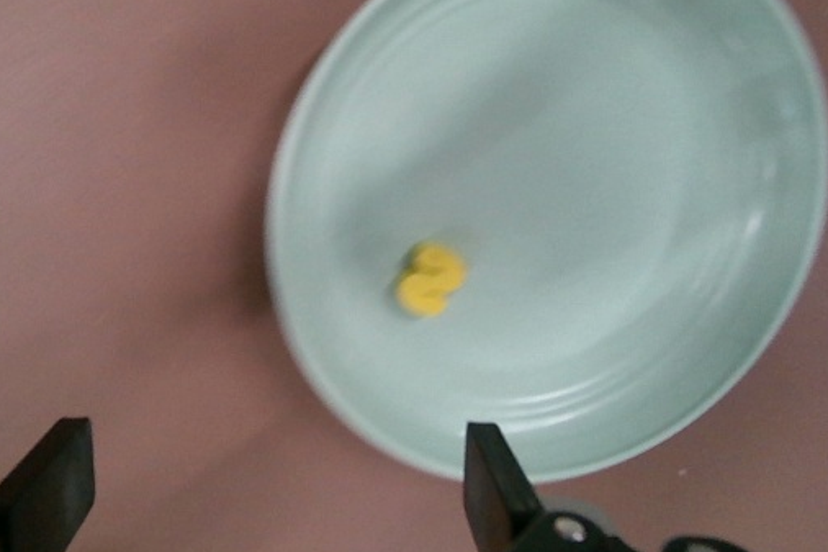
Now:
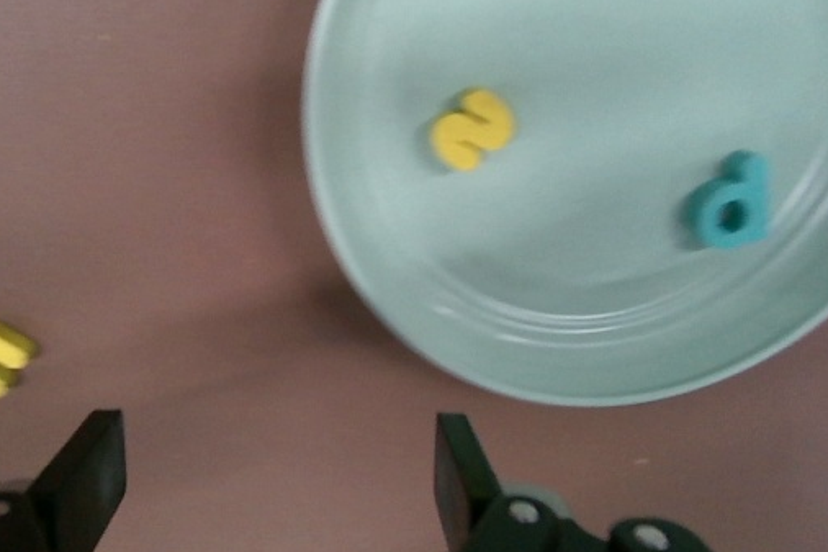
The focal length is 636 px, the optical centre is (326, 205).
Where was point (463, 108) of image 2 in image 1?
[419, 266]
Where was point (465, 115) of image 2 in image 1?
[423, 272]
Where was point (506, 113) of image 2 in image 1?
[451, 265]
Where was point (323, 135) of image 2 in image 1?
[308, 331]
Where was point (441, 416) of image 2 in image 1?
on the gripper
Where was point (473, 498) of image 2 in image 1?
on the gripper
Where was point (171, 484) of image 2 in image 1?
out of view
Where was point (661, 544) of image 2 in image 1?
on the gripper
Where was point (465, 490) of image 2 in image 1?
on the gripper
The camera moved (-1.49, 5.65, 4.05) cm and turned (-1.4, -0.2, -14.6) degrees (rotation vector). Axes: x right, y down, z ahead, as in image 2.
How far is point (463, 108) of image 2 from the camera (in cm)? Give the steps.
Same point in image 1: (419, 266)
Lens distortion: small
Without the rotation = (419, 266) rotated by (1.4, 0.2, 14.6) degrees = (405, 272)
Disparity in y = 272 - 108 = 164 px
Pixels from centre = 272 - 205 = 67 px
Depth = (focal length × move down - pixels from centre × move ahead) / disparity = (636 × 5.65 - 67 × 4.05) / 164 = (3593.4 - 271.35) / 164 = 3322.05 / 164 = 20.3 cm
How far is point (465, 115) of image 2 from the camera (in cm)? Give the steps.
Same point in image 1: (423, 272)
Lens distortion: small
Without the rotation = (423, 272) rotated by (1.4, 0.2, 14.6) degrees = (407, 279)
Disparity in y = 279 - 115 = 164 px
Pixels from centre = 279 - 205 = 74 px
Depth = (focal length × move down - pixels from centre × move ahead) / disparity = (636 × 5.65 - 74 × 4.05) / 164 = (3593.4 - 299.7) / 164 = 3293.7 / 164 = 20.1 cm
